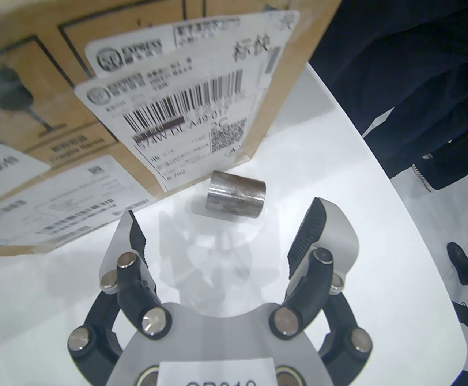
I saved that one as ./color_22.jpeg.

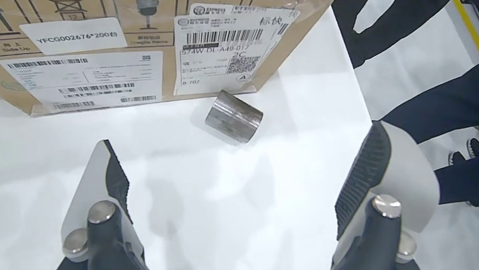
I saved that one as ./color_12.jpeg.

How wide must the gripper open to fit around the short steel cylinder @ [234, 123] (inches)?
1.9
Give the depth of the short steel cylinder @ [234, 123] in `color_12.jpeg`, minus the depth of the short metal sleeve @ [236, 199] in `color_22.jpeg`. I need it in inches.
4.0
